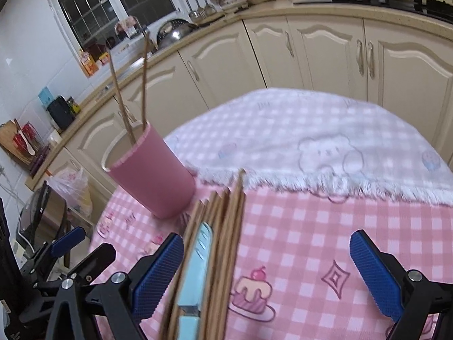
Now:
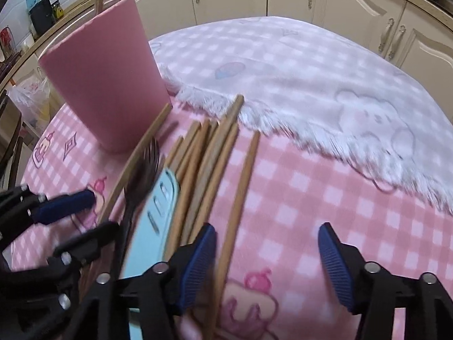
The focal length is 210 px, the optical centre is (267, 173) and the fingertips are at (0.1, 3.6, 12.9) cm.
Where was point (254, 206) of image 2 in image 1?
[252, 232]
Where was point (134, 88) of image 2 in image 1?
[169, 180]
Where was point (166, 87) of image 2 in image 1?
[189, 172]
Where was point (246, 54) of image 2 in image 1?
[236, 134]
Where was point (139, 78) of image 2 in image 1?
[171, 173]
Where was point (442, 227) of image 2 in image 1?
[398, 213]
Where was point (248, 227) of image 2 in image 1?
[250, 244]
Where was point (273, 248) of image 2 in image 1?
[265, 253]
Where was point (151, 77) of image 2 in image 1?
[178, 170]
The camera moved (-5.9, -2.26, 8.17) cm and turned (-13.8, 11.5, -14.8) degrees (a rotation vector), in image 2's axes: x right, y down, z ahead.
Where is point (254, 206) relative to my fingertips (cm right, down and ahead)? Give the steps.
Same point in image 1: (252, 232)
Lens distortion: small
With the camera's turn undone = (252, 232) rotated by (13.8, -11.5, 14.8) degrees = (202, 170)
Disparity in x = 202 - 254 = -52 px
Pixels from centre = 202 - 267 = -65 px
Depth = (focal length × move right - pixels from centre × move ahead) / disparity = (210 × (-5.9) - (-65) × 8.17) / (-52) = (-1239 - (-531.05)) / (-52) = -707.95 / (-52) = 13.6 cm
Right of the camera = (x - centre x) × depth / focal length = (254 - 267) × 13.6 / 210 = -0.8 cm
Down from the camera = (y - centre y) × depth / focal length = (206 - 173) × 13.6 / 210 = 2.1 cm
Offset = (right, down, depth) - fingertips = (-0.8, 2.1, 13.6) - (0.1, 3.6, 12.9) = (-0.9, -1.5, 0.7) cm
Would closing now pinch that exact spot? maybe
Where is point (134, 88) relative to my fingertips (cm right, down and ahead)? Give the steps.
Same point in image 1: (169, 180)
Lens distortion: too large to triangulate
Depth by eye ≈ 11.4 cm
Right of the camera ≈ -9.2 cm
Down from the camera ≈ -5.9 cm
Offset = (right, down, depth) - fingertips = (-9.2, -5.9, 11.4) - (0.1, 3.6, 12.9) = (-9.3, -9.5, -1.5) cm
Would closing now pinch that exact spot? no
